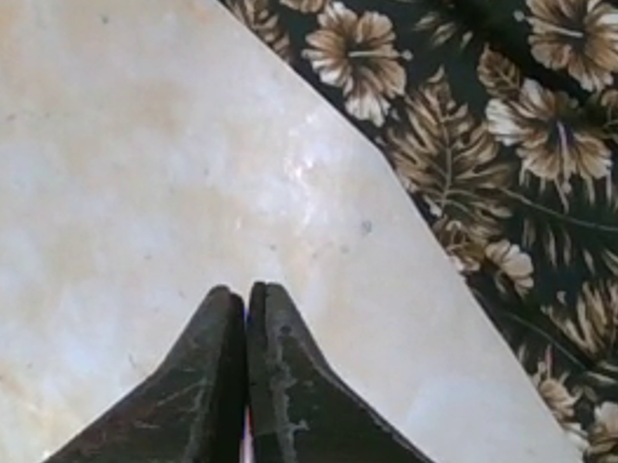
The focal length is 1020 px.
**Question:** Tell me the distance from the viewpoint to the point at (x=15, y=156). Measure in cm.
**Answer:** 29.4 cm

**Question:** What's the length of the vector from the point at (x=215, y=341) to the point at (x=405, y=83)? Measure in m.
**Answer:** 0.107 m

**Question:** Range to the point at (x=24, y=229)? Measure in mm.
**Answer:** 299 mm

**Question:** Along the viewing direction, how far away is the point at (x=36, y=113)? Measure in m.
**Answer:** 0.285 m

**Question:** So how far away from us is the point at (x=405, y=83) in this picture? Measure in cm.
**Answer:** 21.0 cm

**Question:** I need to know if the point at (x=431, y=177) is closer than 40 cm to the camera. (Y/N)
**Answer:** Y

